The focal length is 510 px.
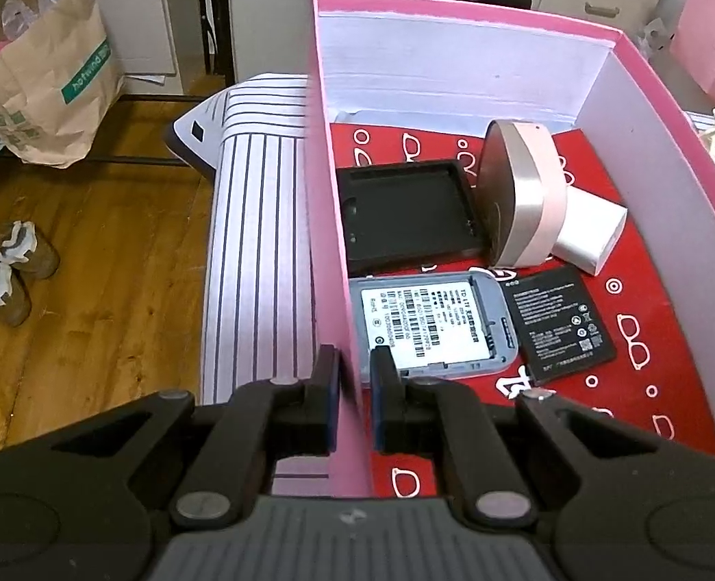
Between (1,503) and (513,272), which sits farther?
(513,272)

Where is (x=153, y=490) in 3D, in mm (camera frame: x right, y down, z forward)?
(-30, 31, 69)

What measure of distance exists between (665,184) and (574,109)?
10.5 centimetres

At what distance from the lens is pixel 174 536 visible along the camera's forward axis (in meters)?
0.06

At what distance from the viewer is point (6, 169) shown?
3.658 feet

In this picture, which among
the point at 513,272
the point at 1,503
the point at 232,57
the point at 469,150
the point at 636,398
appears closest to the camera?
the point at 1,503

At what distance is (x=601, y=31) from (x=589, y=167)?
3.70 inches

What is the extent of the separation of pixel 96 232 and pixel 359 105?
0.95 metres

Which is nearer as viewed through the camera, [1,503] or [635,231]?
[1,503]

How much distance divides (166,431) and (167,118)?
4.300ft

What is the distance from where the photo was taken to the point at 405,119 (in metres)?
0.32

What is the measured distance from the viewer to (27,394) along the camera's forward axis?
859 mm

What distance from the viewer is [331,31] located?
0.874 feet

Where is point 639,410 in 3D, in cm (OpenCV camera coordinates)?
(14.9, 6.7, 23.7)

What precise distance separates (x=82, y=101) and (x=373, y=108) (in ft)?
2.78

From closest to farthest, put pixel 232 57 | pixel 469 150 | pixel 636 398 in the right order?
1. pixel 636 398
2. pixel 469 150
3. pixel 232 57

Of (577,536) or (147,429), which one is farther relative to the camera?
(147,429)

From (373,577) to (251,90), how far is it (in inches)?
14.34

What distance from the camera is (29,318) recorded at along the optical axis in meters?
0.94

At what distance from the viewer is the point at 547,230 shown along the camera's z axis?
24.5cm

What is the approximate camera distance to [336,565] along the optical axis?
1.98 inches

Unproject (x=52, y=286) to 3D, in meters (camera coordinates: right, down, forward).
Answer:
(-0.669, 0.005, 0.982)

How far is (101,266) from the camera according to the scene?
40.08 inches
